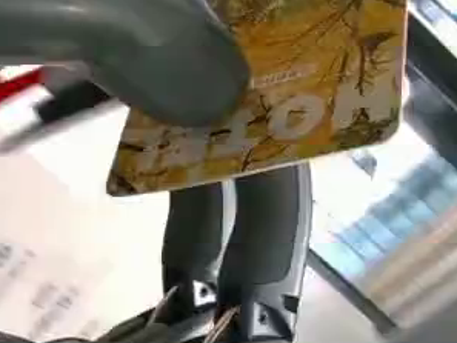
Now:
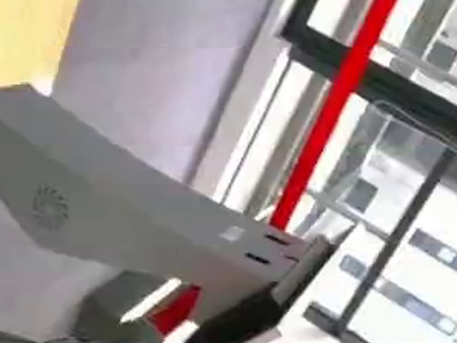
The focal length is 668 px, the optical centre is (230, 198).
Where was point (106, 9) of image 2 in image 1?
out of view
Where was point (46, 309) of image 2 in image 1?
out of view
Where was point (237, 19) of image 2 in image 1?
out of view
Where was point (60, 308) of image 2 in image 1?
out of view
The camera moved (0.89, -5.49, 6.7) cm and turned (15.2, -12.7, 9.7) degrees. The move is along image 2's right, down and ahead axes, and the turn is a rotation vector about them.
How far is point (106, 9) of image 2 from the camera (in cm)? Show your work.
Match in image 1: out of view, so can't triangulate
Depth by eye ≈ 206.5 cm
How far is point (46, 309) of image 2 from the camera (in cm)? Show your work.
Match in image 1: out of view, so can't triangulate
Depth by eye ≈ 290.3 cm
